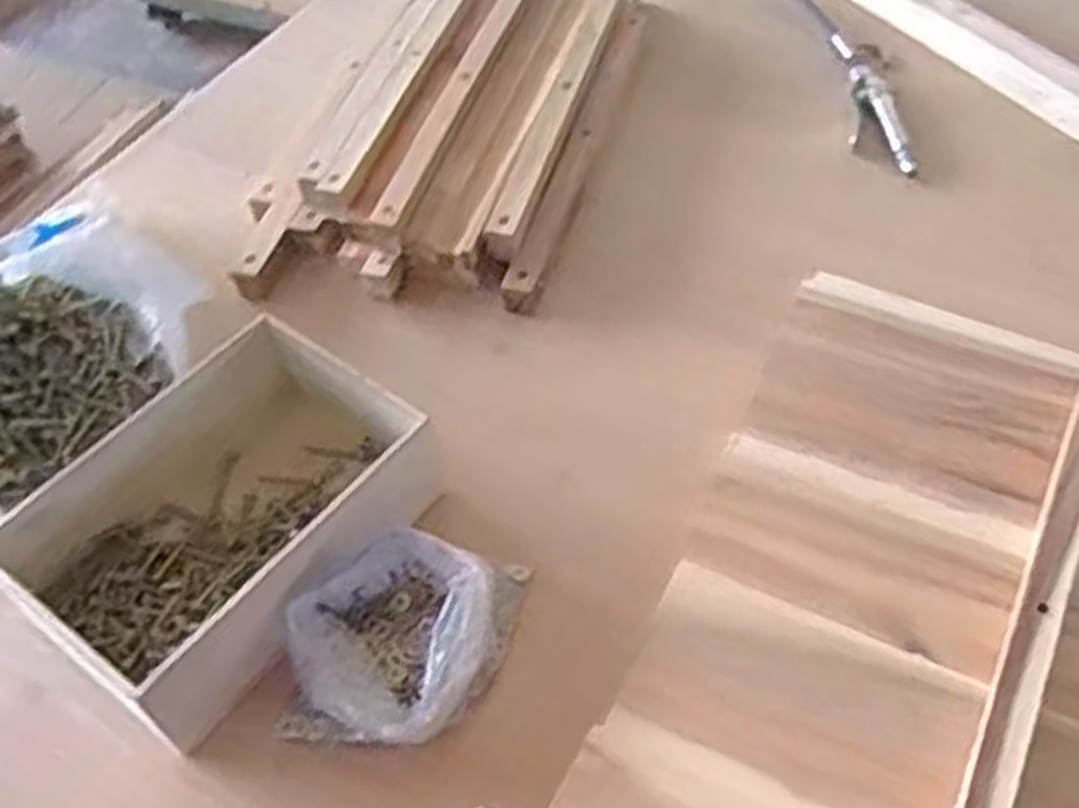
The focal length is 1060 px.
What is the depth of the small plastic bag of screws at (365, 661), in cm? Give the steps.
Opposite edges: (284, 615), (516, 615)
Physical size ≈ 11.8 cm
Size in the image = 516 − 284 = 232 px
Depth = focal length × physical size / size in the image = 1060 × 11.8 / 232 = 53.9 cm
